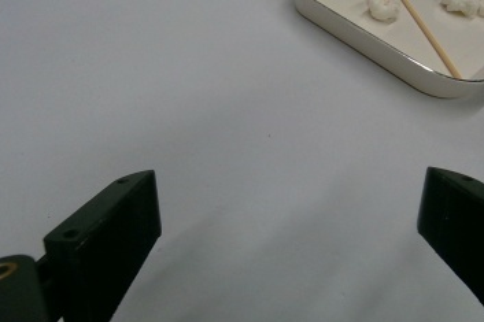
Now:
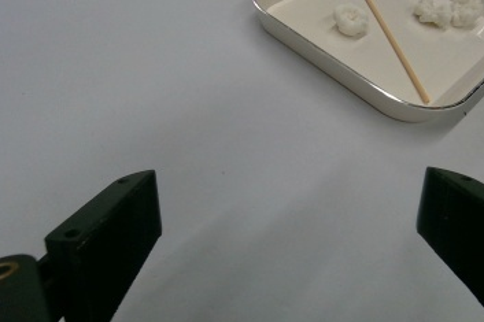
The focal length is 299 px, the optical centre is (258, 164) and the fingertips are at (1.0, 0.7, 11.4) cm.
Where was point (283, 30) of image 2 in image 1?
[320, 10]
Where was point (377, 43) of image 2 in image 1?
[408, 27]
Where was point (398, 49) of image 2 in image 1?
[429, 33]
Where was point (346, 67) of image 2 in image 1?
[383, 43]
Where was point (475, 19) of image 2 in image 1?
out of view
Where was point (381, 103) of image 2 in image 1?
[417, 78]
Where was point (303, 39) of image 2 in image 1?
[340, 17]
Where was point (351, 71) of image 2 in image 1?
[388, 46]
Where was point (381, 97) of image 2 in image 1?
[418, 71]
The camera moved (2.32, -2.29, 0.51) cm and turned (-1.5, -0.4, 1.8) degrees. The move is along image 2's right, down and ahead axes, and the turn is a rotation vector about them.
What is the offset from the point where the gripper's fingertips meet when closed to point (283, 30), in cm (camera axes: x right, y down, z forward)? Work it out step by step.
In image 1: (320, 10)
Lens distortion: small
Corrected for the turn = (320, 10) rotated by (1.5, 0.4, -1.8) degrees = (318, -2)
Parallax in x = 318 - 283 = 35 px
Pixels from centre = 318 - 258 = 60 px
Depth = (focal length * move right - pixels from centre * move ahead) / parallax = (299 * 2.32 - 60 * 0.51) / 35 = (693.68 - 30.6) / 35 = 663.08 / 35 = 18.9 cm
Right of the camera = (x - centre x) * depth / focal length = (283 - 258) * 18.9 / 299 = 1.6 cm
Down from the camera = (y - centre y) * depth / focal length = (30 - 164) * 18.9 / 299 = -8.5 cm
From the fingertips = (right, down, depth) - fingertips = (1.6, -8.5, 18.9) - (1.0, 0.7, 11.4) = (0.6, -9.2, 7.5) cm
Between the fingers? no
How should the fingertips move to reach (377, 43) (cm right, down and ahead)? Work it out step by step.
In image 1: (408, 27)
Lens distortion: small
Corrected for the turn = (408, 27) rotated by (1.5, 0.4, -1.8) degrees = (408, 12)
Parallax in x = 408 - 377 = 31 px
Pixels from centre = 408 - 258 = 150 px
Depth = (focal length * move right - pixels from centre * move ahead) / parallax = (299 * 2.32 - 150 * 0.51) / 31 = (693.68 - 76.5) / 31 = 617.18 / 31 = 19.9 cm
Right of the camera: about 8.0 cm
Down from the camera: about -8.2 cm
From the fingertips = (right, down, depth) - fingertips = (8.0, -8.2, 19.9) - (1.0, 0.7, 11.4) = (7.0, -8.9, 8.5) cm
Between the fingers? no
